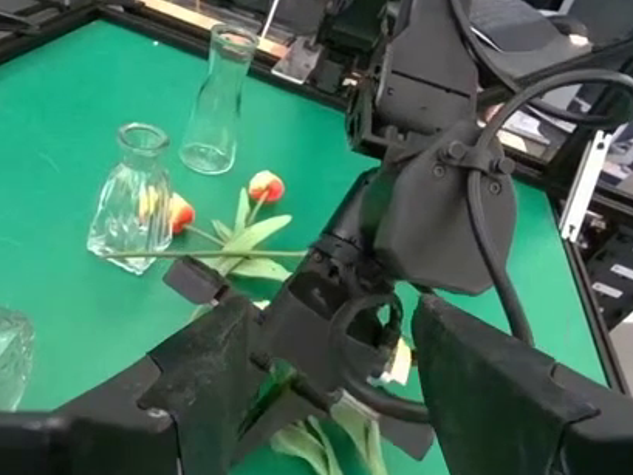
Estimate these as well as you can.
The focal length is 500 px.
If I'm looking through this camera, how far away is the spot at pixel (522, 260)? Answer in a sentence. The spot at pixel (522, 260) is at a depth of 60.9 cm.
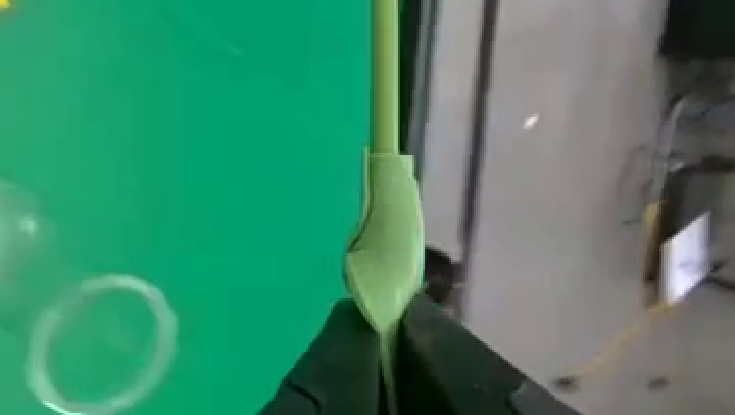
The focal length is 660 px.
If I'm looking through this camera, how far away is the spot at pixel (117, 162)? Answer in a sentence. The spot at pixel (117, 162) is at a depth of 33.2 cm.
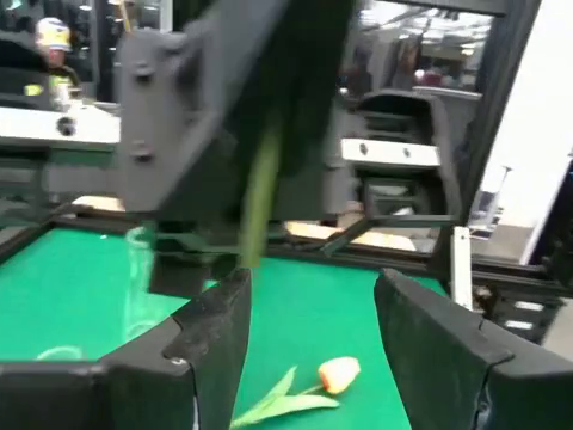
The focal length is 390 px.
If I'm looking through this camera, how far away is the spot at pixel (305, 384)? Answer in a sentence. The spot at pixel (305, 384) is at a depth of 44.8 cm.
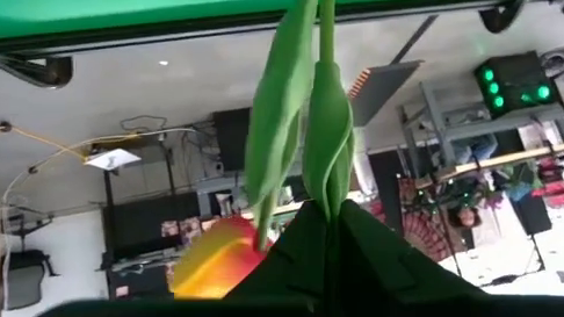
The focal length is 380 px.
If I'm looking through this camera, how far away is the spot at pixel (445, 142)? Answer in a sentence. The spot at pixel (445, 142) is at a depth of 316.9 cm.
